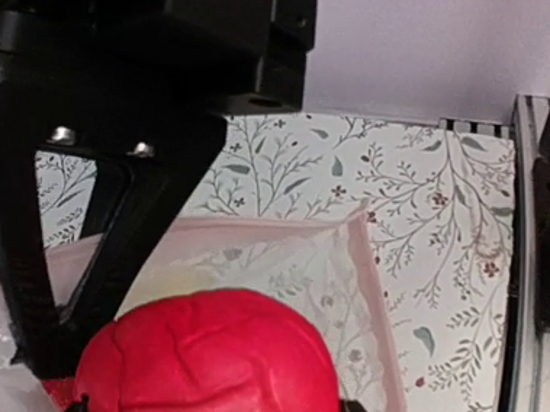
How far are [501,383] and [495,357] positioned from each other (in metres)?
0.02

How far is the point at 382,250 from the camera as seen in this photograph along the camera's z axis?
1.465 feet

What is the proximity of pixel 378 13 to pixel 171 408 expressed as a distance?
0.55 metres

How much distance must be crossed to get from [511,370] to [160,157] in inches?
14.03

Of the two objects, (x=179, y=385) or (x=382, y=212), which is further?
(x=382, y=212)

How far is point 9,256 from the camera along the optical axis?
9.6 cm

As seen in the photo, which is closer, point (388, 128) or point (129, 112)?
point (129, 112)

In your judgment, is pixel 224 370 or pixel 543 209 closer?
pixel 224 370

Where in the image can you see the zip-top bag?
(231, 269)

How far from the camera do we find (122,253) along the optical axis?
0.12 meters

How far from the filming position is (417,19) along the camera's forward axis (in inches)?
21.06

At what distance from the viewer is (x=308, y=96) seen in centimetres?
66.5

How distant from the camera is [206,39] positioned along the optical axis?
0.09 m

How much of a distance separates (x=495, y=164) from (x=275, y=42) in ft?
1.50

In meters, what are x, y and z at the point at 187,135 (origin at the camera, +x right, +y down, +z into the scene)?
(-0.021, -0.017, 0.117)

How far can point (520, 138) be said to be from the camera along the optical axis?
52.2 centimetres

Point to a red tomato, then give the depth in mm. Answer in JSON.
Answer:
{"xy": [209, 406], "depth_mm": 76}

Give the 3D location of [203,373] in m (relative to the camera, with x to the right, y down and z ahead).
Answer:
(-0.011, 0.028, 0.079)

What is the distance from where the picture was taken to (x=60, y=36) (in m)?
0.09
